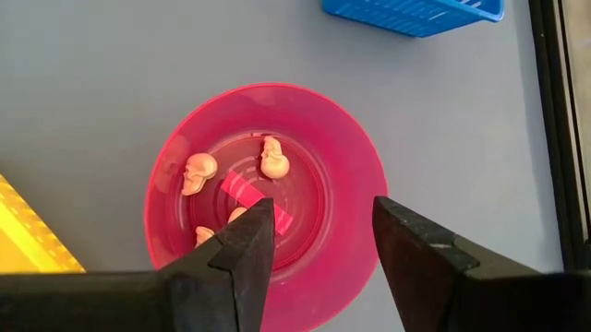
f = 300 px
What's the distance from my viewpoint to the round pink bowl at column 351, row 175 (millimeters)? 176 mm
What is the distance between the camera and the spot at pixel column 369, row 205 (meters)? 0.166 m
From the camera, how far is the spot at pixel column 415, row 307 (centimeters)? 7.7 cm
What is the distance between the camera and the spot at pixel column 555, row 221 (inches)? 10.8 in
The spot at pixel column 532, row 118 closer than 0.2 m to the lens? nope
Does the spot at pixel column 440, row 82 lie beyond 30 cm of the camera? nope
